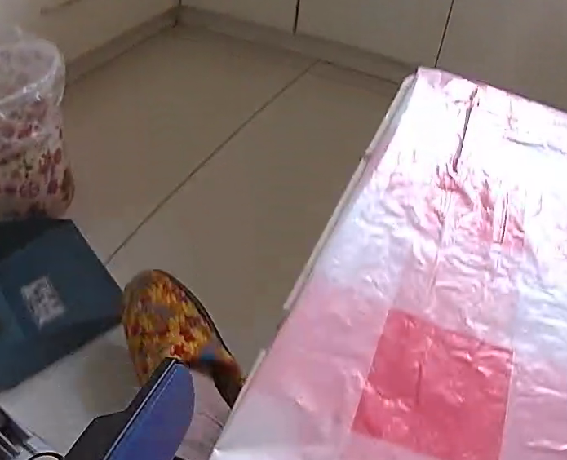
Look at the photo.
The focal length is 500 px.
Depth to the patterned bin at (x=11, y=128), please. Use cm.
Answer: 64.0 cm
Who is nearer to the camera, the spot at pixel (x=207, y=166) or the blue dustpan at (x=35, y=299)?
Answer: The blue dustpan at (x=35, y=299)
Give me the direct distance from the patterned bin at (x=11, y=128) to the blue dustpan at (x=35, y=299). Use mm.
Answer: 247 mm
